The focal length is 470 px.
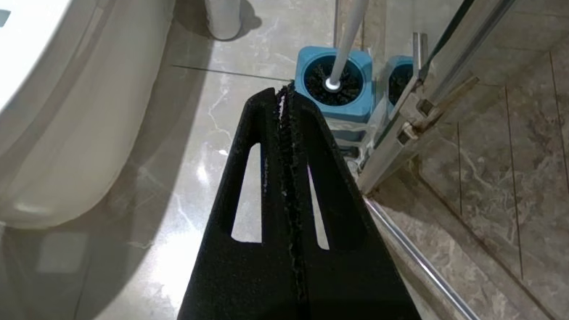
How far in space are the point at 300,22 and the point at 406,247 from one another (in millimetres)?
433

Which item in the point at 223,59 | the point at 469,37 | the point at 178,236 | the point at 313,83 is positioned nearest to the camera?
the point at 469,37

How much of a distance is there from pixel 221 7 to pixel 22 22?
41.8 cm

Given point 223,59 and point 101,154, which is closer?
point 101,154

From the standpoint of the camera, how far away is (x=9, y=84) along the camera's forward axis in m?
0.328

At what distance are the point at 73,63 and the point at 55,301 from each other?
1.300ft

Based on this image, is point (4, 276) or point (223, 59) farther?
point (223, 59)

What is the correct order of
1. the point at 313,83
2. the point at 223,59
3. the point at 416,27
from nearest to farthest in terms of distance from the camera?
the point at 416,27 < the point at 313,83 < the point at 223,59

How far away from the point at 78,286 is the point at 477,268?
560 millimetres

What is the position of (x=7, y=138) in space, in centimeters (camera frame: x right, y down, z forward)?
(-22.6, -1.7, 35.4)

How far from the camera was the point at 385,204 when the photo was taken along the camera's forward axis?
68.7 cm

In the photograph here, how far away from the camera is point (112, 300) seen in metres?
0.654

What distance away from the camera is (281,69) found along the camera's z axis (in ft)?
2.642

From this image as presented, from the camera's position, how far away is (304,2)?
0.858m

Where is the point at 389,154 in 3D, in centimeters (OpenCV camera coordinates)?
(11.7, -0.7, 54.8)

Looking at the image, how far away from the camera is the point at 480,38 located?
0.342 m

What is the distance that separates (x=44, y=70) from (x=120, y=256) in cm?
38.7

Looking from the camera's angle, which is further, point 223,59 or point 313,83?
point 223,59

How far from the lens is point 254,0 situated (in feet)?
2.782

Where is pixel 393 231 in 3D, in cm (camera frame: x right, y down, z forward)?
(14.7, 9.8, 67.1)

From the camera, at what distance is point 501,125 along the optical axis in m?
0.780

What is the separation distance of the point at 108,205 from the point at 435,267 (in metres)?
0.479

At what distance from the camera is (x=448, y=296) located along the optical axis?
2.132ft
